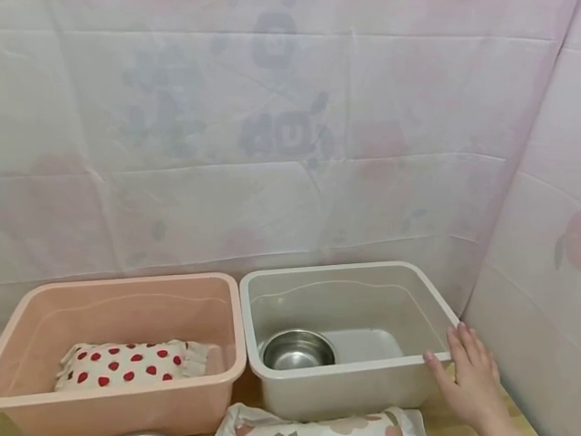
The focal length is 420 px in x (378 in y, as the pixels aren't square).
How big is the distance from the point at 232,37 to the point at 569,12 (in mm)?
456

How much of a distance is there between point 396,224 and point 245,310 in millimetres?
315

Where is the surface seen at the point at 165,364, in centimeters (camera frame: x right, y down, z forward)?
(-19.8, 25.6, 67.6)

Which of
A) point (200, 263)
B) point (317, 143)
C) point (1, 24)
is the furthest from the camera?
point (200, 263)

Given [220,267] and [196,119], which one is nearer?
[196,119]

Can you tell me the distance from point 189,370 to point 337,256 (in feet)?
1.072

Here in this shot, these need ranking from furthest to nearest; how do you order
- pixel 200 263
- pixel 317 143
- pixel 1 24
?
1. pixel 200 263
2. pixel 317 143
3. pixel 1 24

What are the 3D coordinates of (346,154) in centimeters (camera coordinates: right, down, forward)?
(8.6, -11.0, 65.6)

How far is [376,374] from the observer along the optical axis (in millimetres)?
648

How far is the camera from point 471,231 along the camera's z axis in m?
0.770

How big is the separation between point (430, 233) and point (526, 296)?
0.619 feet

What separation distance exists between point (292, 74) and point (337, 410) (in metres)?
0.550

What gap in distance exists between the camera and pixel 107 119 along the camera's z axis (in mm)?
546

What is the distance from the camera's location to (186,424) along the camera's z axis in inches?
24.33

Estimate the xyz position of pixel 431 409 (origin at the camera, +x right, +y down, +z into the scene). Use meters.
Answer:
(0.224, 0.336, 0.678)

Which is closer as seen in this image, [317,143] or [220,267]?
[317,143]

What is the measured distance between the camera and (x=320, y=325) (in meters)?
0.951

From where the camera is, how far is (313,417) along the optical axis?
0.633m

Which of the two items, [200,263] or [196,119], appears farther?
[200,263]

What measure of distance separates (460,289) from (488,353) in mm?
257

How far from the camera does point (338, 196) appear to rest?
701 millimetres

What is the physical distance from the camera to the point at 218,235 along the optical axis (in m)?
0.695

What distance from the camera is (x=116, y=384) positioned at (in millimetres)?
634
